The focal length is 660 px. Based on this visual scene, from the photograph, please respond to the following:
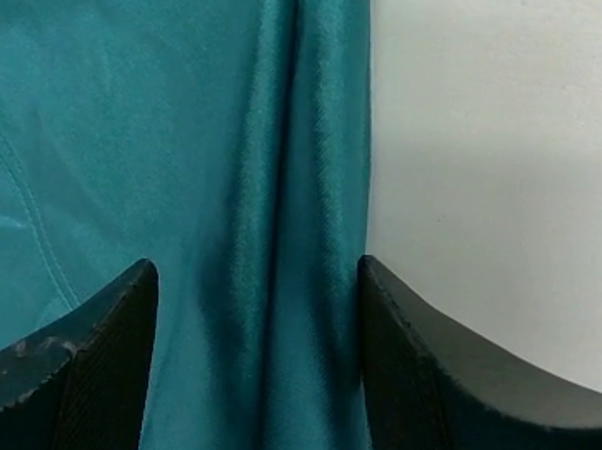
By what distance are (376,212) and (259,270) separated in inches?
1.21

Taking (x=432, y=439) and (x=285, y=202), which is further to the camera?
(x=285, y=202)

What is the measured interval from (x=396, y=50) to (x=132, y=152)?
0.08 m

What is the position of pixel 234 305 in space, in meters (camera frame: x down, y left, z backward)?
(0.019, 0.016, -0.157)

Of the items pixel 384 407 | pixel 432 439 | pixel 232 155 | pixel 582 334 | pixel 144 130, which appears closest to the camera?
pixel 432 439

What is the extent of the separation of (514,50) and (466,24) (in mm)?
12

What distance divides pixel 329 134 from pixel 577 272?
0.06 metres

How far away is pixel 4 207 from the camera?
0.21 meters

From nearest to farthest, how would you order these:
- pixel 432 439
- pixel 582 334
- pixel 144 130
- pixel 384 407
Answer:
pixel 432 439 < pixel 384 407 < pixel 582 334 < pixel 144 130

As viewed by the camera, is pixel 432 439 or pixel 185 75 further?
pixel 185 75

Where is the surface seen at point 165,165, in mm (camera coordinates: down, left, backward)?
(-16, 37, -177)

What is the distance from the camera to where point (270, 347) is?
0.516 feet

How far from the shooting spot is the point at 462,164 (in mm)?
146

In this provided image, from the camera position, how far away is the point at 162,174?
17.7cm

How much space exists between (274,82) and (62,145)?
0.268ft

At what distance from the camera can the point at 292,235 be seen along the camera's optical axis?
15.4 cm

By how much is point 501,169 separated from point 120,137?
0.10 meters

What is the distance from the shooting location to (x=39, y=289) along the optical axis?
20.7cm

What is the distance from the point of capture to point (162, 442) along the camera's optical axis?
17.3 centimetres

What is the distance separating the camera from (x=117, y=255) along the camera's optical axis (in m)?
0.19

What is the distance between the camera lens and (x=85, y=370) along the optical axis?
9.0 cm

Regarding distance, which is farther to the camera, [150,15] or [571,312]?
[150,15]

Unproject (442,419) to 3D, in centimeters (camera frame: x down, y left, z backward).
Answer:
(2.3, -1.7, -8.0)
